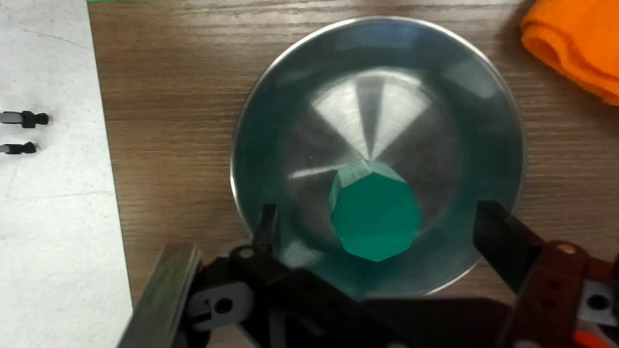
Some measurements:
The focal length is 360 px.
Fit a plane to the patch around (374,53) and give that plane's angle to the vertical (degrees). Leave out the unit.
51
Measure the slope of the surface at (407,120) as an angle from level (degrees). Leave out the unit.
5
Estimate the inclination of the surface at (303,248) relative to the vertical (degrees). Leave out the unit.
38
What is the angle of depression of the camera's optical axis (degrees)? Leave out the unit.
79
